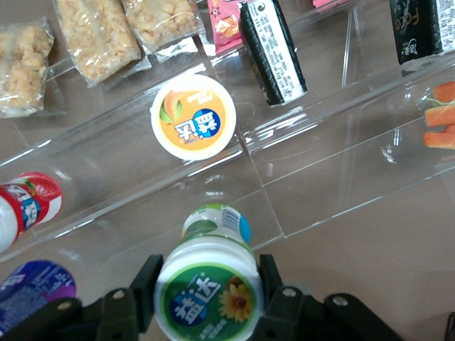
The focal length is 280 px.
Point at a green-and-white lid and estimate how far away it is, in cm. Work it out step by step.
Location: (209, 293)
Edges: (155, 289), (261, 288)
Size in the image = sqrt((261 - 155)**2 + (289 - 288)**2) = 106 px
Actual size ~ 4.9 cm
Distance = focal length * actual size / size in the image = 280 * 4.9 / 106 = 12.9 cm
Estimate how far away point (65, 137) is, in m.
0.34
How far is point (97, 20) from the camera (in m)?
0.28
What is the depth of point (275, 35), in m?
0.19
